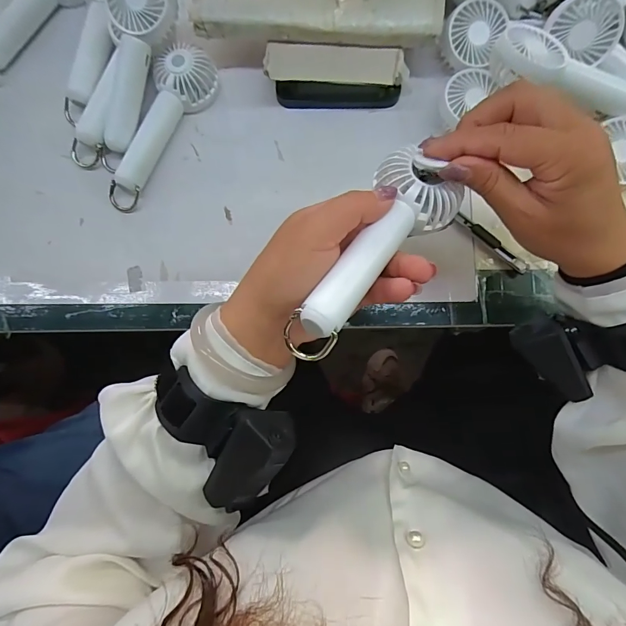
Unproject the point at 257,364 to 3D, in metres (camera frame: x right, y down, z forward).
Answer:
(-0.033, 0.031, 0.230)

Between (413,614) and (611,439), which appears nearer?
(413,614)

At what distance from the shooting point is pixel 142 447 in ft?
0.754

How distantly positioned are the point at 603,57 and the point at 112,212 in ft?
1.477

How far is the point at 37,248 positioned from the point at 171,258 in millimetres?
126

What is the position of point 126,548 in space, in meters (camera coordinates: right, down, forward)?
(-0.115, 0.145, 0.236)

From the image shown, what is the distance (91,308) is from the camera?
0.344 metres

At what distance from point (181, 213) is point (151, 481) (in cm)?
23.2

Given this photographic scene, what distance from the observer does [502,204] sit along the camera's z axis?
0.224 m

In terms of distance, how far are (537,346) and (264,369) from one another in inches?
7.43

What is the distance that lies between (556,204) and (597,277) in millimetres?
57

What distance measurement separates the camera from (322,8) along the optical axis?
0.326 meters

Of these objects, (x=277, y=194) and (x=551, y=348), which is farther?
(x=277, y=194)

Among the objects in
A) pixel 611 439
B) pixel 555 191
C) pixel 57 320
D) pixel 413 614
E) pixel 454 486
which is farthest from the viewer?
pixel 57 320

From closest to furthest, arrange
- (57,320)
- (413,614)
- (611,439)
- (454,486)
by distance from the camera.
1. (413,614)
2. (611,439)
3. (454,486)
4. (57,320)

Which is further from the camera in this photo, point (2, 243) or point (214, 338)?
point (2, 243)

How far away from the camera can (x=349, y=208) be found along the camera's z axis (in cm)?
21.5

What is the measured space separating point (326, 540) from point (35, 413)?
2.859 feet

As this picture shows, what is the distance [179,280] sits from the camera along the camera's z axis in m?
0.348

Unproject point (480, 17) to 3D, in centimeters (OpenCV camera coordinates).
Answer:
(14.8, -26.1, 33.8)

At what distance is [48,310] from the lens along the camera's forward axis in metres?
0.346

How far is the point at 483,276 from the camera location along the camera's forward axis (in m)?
0.344

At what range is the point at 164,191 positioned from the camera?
35.7 centimetres
